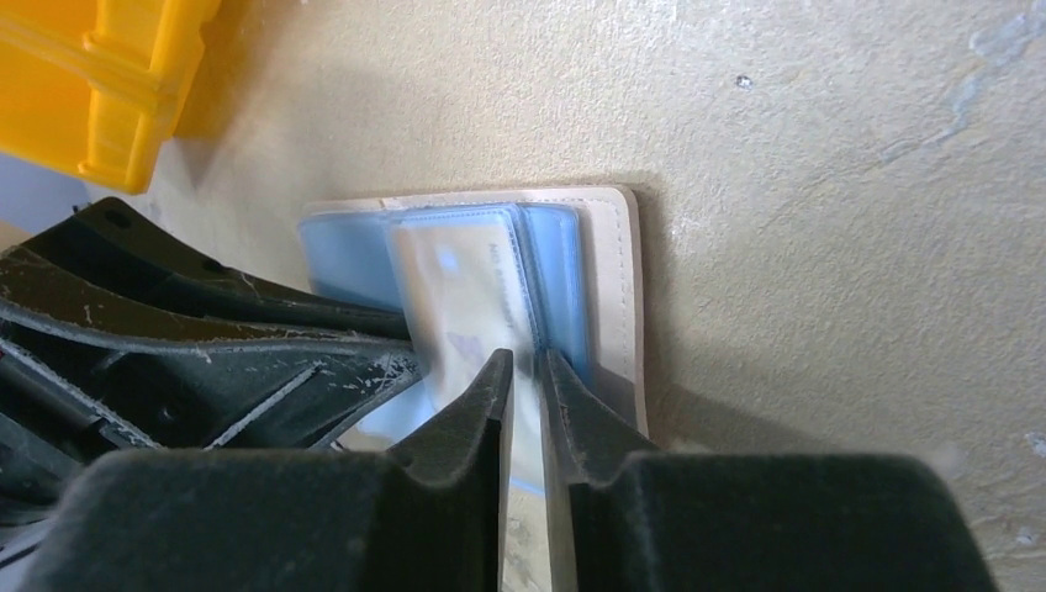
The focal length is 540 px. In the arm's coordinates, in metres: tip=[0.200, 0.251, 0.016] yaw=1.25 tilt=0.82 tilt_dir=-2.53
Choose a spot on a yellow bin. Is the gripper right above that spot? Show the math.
Yellow bin: pixel (99, 56)
Where the gripper would land: (553, 343)
Offset right in the image ≈ -0.171 m
Offset up in the image ≈ 0.077 m
Image right, in the arm's axes = (cos(yaw), sin(yaw)) = (cos(1.25), sin(1.25)) = (0.315, 0.949)
Image up, in the arm's axes = (-sin(yaw), cos(yaw)) = (-0.949, 0.315)
Move = offset right × image right + offset up × image up = -0.171 × (0.315, 0.949) + 0.077 × (-0.949, 0.315) = (-0.127, -0.138) m
Goal = tip + move = (0.200, 0.251) + (-0.127, -0.138) = (0.073, 0.113) m
Length of the move = √((-0.127)² + (-0.138)²) = 0.188 m
Lined up (within 0.02 m)? 0.188 ≥ 0.02, so no
